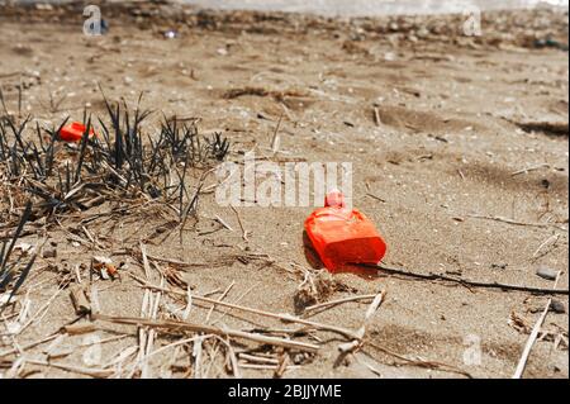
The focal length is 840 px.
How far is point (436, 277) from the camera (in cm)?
103.0
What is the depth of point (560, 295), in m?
1.010
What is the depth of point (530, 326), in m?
0.945
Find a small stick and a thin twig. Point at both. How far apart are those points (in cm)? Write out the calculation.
Small stick: at (261, 312), depth ≈ 92.8 cm
Thin twig: at (209, 332), depth ≈ 90.0 cm
Difference in the image plane ≈ 5.8 cm
Depth difference = 92.8 - 90.0 = 2.8 cm
Straight-line distance = √(difference in the image plane² + depth difference²) = √(5.8² + 2.8²) = 6.4 cm
